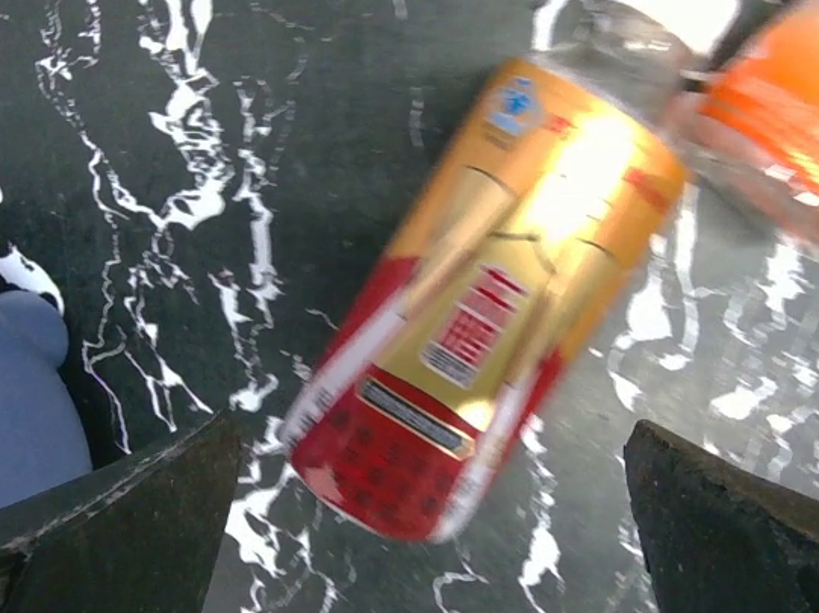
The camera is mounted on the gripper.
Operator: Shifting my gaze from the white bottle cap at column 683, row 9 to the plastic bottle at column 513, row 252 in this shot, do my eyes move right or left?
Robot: left
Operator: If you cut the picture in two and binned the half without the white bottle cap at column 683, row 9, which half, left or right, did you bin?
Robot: left
